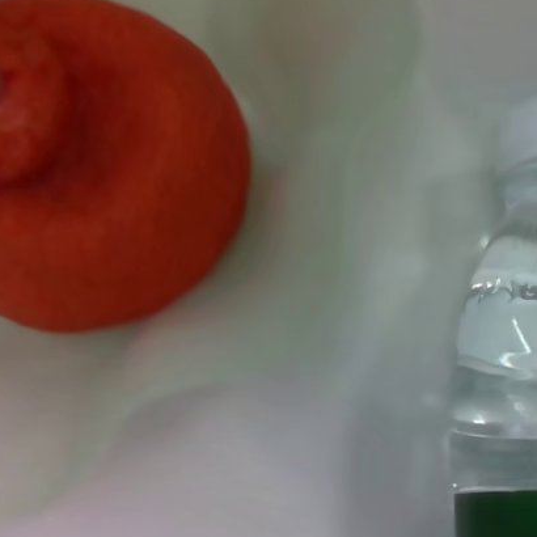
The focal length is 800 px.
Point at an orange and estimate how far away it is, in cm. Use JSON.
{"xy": [98, 160], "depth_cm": 18.7}
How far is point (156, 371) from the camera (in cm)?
22.6
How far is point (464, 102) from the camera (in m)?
0.24
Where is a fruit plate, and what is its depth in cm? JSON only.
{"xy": [294, 211], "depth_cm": 22.9}
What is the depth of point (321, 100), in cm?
23.0
